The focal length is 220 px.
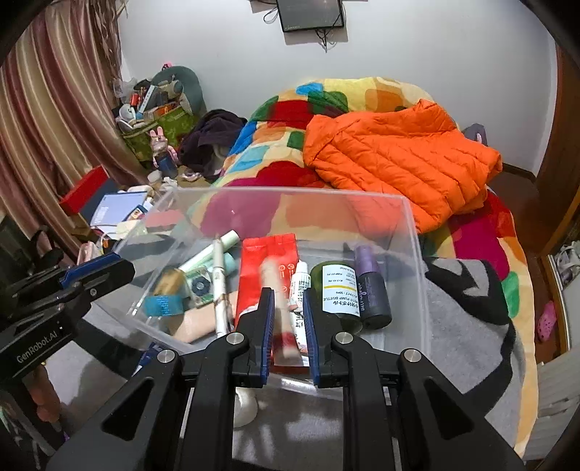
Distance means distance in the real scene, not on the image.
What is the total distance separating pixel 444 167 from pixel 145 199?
960mm

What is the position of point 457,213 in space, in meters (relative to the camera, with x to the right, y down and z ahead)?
(0.369, -0.059, 0.373)

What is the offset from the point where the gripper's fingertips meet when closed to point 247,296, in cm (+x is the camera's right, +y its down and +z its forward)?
(-3.2, 0.9, 5.0)

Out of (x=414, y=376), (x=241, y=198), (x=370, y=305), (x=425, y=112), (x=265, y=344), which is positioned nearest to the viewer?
(x=414, y=376)

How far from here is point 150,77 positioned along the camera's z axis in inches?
51.48

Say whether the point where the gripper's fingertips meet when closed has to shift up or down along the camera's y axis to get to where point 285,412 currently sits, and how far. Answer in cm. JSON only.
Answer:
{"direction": "down", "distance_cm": 9.1}

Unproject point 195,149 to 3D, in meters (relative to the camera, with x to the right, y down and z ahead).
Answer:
(-0.380, -0.391, 0.845)

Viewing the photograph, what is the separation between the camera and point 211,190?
22.4 cm

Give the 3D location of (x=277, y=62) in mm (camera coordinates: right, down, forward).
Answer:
(-53, -1254, 1202)

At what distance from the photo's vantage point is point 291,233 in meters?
0.23

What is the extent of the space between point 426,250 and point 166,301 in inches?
17.75

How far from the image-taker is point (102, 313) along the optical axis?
0.20 meters

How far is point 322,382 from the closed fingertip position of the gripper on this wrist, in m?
0.07

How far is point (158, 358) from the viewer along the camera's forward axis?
0.203 ft

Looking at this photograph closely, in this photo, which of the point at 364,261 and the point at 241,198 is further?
the point at 241,198

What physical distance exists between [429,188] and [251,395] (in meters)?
0.40

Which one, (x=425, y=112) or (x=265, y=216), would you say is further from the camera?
(x=425, y=112)

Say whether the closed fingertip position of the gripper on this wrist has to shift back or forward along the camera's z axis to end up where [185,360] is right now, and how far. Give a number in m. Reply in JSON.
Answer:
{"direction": "back", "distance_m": 0.061}

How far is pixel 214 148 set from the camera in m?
0.86

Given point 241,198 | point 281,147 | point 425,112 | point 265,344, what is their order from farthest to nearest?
point 281,147 → point 425,112 → point 241,198 → point 265,344

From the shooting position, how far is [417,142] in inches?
15.71

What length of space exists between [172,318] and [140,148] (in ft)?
6.14

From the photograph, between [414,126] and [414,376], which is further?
[414,126]

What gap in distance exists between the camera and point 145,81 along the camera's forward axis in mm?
1267

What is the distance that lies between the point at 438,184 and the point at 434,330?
0.28 m

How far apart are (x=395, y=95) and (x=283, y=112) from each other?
0.40 meters

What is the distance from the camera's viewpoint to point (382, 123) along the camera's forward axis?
0.43 metres
